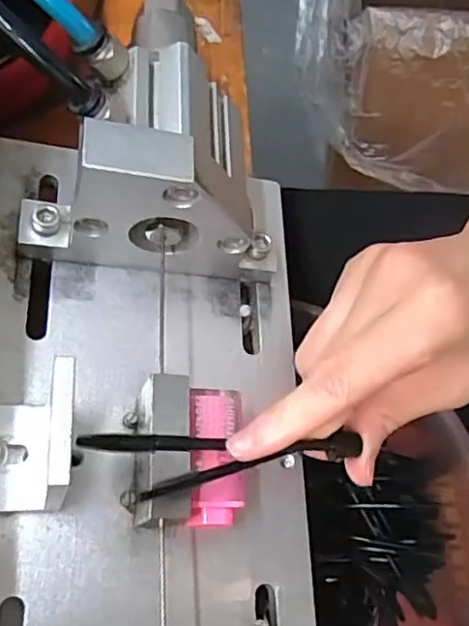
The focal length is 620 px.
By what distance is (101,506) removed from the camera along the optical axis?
222mm

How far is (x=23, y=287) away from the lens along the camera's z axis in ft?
0.81

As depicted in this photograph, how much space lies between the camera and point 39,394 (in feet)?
0.75

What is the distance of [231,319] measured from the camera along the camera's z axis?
0.884 ft

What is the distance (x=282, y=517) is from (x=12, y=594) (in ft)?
0.33

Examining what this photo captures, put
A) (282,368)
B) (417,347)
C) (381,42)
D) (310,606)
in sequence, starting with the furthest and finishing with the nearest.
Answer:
1. (381,42)
2. (282,368)
3. (310,606)
4. (417,347)

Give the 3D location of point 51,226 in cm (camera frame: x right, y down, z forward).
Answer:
(-7.2, -3.3, 24.3)

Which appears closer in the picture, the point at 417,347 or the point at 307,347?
the point at 417,347

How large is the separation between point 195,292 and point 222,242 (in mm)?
31

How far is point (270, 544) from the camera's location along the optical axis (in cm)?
23.7

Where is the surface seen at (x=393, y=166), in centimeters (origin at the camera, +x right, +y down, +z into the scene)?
(21.9, -20.1, 85.6)

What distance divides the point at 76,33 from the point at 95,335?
0.11m

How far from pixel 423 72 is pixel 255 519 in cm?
65.4

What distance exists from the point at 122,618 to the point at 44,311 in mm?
117

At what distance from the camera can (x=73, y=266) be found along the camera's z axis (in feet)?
0.84

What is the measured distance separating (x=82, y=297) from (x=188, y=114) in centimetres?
8.5

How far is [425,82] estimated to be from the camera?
0.74m

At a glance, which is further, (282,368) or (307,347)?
(282,368)

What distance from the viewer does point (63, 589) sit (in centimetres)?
20.8

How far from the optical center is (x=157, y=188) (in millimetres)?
211

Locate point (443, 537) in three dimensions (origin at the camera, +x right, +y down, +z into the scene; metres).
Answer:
(0.150, 0.162, 0.440)

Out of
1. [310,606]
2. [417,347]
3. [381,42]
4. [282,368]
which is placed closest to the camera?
[417,347]
